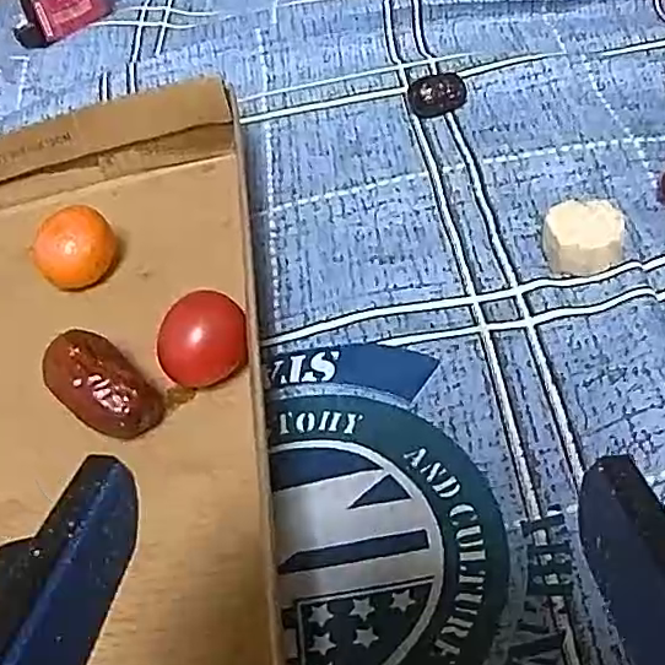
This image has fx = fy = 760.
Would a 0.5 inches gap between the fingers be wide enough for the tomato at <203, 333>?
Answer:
nope
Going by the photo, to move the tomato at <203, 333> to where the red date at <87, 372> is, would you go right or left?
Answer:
left
